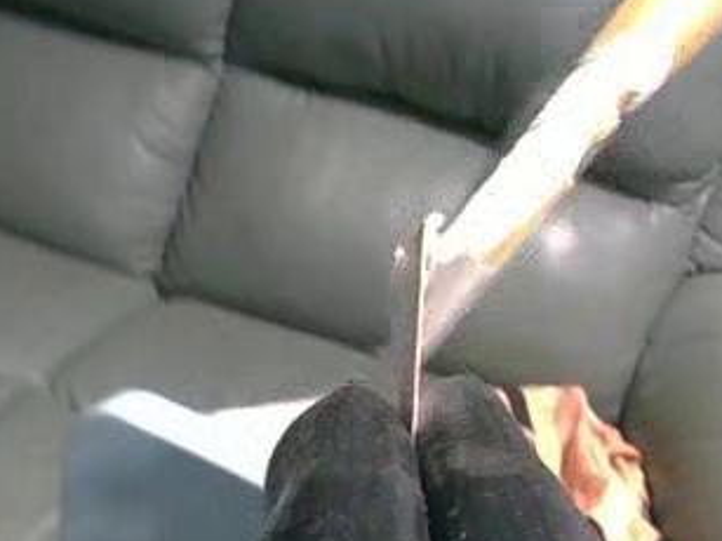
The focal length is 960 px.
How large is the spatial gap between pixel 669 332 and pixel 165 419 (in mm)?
625

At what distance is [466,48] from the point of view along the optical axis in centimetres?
93.8

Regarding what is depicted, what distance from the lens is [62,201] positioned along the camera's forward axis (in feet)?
3.238

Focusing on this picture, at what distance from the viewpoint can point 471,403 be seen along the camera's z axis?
9.3 cm

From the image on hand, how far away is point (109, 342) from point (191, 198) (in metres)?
0.204

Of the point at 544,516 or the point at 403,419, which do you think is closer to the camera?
the point at 544,516

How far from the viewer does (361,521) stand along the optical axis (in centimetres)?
6.5

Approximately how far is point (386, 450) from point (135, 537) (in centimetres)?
42.6

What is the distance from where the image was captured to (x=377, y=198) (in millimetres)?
955

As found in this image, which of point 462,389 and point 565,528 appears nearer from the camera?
point 565,528

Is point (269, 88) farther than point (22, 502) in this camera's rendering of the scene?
Yes

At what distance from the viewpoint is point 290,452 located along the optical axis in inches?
3.18

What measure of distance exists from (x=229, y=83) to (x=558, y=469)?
52.1 cm

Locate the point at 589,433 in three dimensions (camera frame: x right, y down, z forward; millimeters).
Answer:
(199, 143, 833)

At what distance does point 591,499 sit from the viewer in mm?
752

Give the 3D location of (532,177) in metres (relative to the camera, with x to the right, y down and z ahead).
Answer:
(0.019, -0.010, 0.106)

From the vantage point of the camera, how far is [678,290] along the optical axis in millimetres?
973
